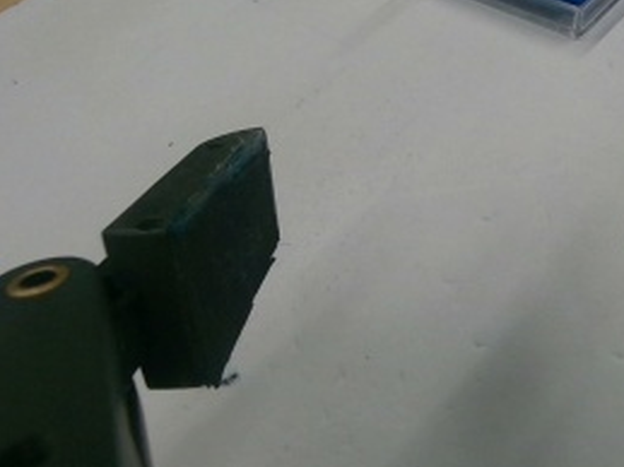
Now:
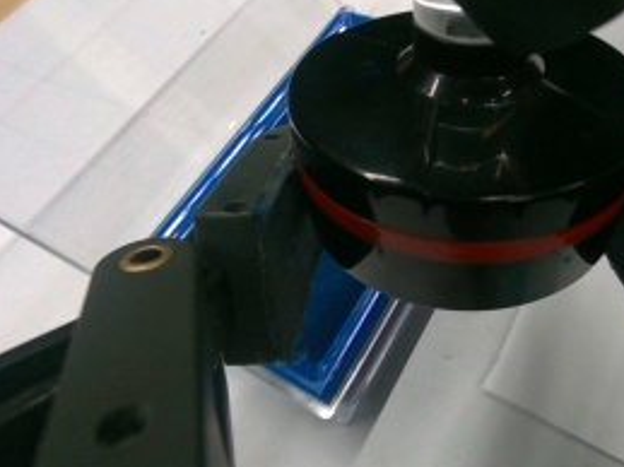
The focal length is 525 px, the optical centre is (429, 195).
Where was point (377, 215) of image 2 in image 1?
moved
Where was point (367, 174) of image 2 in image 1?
out of view
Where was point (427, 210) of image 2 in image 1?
moved
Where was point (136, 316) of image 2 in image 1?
on the gripper
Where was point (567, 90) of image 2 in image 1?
out of view
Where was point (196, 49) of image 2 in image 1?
out of view
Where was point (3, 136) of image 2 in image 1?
out of view
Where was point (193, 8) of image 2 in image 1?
out of view
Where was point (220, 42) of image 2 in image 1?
out of view
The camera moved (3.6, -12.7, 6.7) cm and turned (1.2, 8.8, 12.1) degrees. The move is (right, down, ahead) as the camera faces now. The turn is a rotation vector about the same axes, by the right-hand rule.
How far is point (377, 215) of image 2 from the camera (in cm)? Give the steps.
In image 1: it moved, so can't triangulate
Estimated depth ~ 6.8 cm
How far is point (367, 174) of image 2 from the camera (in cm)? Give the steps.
In image 1: out of view, so can't triangulate
Estimated depth ~ 6.6 cm
